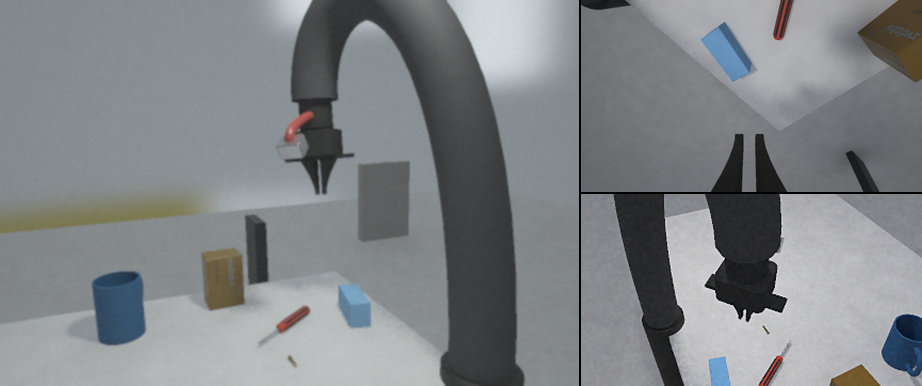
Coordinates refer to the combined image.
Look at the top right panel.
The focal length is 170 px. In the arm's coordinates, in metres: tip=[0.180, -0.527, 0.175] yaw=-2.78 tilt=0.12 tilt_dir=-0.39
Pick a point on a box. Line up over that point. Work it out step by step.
Box: at (898, 37)
Where the gripper would land: (761, 42)
Error right in the image ≈ 0.148 m
Error up in the image ≈ 0.030 m
Image right, in the arm's axes = (cos(yaw), sin(yaw)) = (cos(-2.78), sin(-2.78)) = (-0.935, -0.354)
Image up, in the arm's axes = (-sin(yaw), cos(yaw)) = (0.354, -0.935)
Move = error right * image right + error up * image up = 0.148 * (-0.935, -0.354) + 0.030 * (0.354, -0.935) = (-0.128, -0.080) m
Target = tip + move = (0.180, -0.527) + (-0.128, -0.080) = (0.052, -0.607) m
Distance to move = sqrt((-0.128)^2 + (-0.080)^2) = 0.151 m
Lined up to begin with (within 0.02 m)? 0.151 >= 0.02, so no
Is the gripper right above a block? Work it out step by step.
Block: at (727, 52)
Where the gripper would land: (761, 42)
Error right in the image ≈ -0.045 m
Error up in the image ≈ -0.004 m
Image right, in the arm's axes = (cos(yaw), sin(yaw)) = (cos(-2.78), sin(-2.78)) = (-0.935, -0.354)
Image up, in the arm's axes = (-sin(yaw), cos(yaw)) = (0.354, -0.935)
Move = error right * image right + error up * image up = -0.045 * (-0.935, -0.354) + (-0.004) * (0.354, -0.935) = (0.041, 0.020) m
Target = tip + move = (0.180, -0.527) + (0.041, 0.020) = (0.221, -0.507) m
Distance to move = sqrt(0.041^2 + 0.020^2) = 0.046 m
Lined up (within 0.02 m)? 0.046 >= 0.02, so no
